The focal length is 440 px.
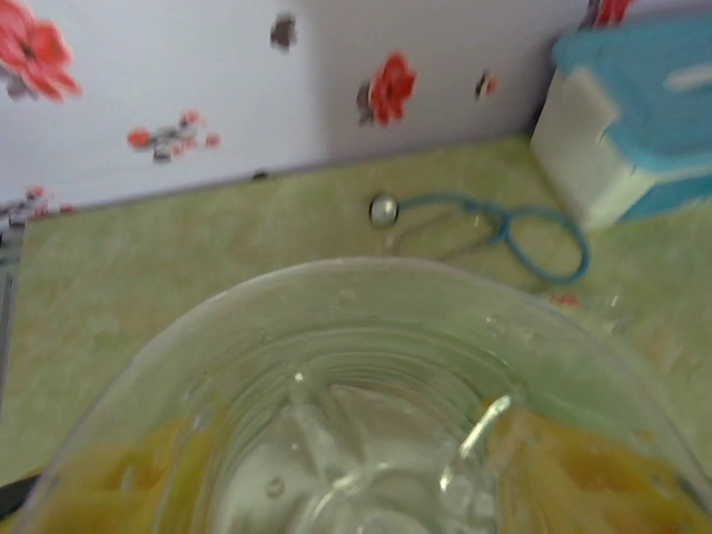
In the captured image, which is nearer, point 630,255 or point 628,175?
point 628,175

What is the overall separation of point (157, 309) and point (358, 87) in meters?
0.401

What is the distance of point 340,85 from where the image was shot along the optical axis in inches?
23.10

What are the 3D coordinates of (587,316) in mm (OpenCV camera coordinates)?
(311, 67, 582)

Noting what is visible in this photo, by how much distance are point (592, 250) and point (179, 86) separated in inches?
23.65

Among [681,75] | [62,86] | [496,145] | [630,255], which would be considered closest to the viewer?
[62,86]

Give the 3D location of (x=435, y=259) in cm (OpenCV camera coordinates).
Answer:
(11.2, -1.0, 61.7)

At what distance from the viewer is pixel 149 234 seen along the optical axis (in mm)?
621

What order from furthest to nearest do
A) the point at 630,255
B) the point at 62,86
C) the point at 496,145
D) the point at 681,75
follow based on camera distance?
the point at 496,145 → the point at 630,255 → the point at 681,75 → the point at 62,86

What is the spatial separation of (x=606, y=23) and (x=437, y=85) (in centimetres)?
25.4

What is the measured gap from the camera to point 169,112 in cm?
55.0

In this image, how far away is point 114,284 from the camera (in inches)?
22.91

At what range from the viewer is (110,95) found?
1.671ft

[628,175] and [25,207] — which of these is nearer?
[628,175]

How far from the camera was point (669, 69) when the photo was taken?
21.98 inches

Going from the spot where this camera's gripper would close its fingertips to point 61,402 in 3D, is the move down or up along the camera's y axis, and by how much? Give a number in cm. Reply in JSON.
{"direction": "down", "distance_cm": 12.9}

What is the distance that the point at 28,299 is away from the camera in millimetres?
566

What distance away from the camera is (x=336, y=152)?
2.263 ft

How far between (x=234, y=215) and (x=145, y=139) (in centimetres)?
15.2

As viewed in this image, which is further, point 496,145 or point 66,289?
point 496,145

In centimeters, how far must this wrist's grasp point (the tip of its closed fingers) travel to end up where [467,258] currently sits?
55.0

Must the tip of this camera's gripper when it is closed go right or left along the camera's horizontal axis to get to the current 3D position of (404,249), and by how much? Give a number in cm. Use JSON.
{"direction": "right", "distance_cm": 6.8}

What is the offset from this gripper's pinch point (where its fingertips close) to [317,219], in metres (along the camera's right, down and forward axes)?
(-0.058, -0.099, 0.548)

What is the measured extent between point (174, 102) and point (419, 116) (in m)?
0.352

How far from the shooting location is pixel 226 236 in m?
0.624

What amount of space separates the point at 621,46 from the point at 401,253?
0.403 m

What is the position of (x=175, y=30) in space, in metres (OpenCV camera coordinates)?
(-0.196, -0.255, 0.468)
